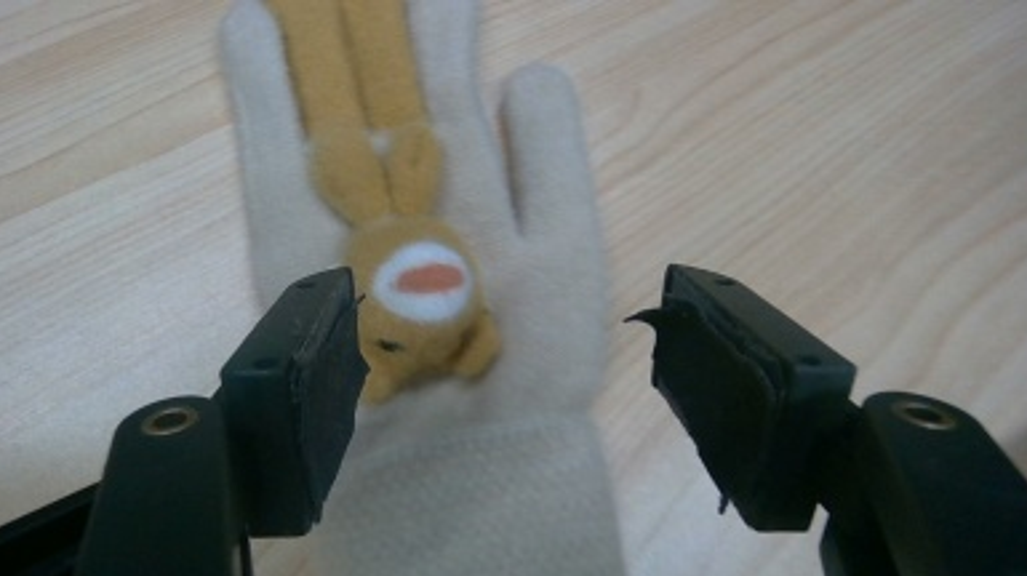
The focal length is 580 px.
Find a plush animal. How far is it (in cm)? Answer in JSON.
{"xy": [428, 329], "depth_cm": 13.5}
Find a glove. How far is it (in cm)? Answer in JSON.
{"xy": [468, 550], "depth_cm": 13.1}
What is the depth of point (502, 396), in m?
0.14
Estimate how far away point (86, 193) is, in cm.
16.0
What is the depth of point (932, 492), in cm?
5.7
